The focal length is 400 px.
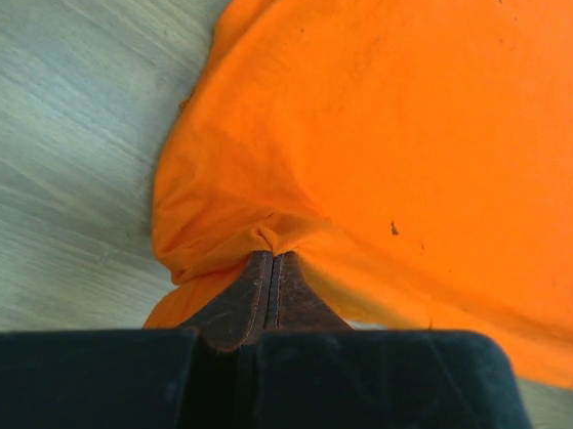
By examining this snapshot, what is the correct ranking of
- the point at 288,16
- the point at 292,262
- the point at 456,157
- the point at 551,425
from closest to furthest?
the point at 292,262 → the point at 288,16 → the point at 456,157 → the point at 551,425

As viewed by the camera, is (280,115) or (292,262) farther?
(280,115)

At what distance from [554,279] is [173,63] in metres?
0.42

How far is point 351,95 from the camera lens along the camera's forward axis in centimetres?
27.5

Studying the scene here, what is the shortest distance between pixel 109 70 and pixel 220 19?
6.8cm

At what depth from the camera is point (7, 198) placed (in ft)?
0.63

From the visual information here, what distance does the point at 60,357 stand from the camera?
33 mm

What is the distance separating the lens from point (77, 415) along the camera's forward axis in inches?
1.18

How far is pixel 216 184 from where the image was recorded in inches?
9.06

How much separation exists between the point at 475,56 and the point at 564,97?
0.14m

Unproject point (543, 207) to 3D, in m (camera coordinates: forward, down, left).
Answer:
(0.393, -0.007, -0.257)

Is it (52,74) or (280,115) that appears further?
(280,115)

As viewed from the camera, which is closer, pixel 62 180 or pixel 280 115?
pixel 62 180

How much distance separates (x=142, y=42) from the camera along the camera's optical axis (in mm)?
213

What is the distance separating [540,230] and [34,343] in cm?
45.5

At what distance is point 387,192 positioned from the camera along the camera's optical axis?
300 millimetres

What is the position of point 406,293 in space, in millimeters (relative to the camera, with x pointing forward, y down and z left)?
(299, 59, -90)

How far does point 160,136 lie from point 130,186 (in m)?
0.03

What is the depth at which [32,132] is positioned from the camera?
0.639 ft

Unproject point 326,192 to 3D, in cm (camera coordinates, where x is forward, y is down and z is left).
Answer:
(27.4, -1.5, -2.7)

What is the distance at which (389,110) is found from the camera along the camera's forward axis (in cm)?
29.3

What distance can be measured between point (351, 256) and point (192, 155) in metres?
0.12

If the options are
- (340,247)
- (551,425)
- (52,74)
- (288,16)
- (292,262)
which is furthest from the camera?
(551,425)
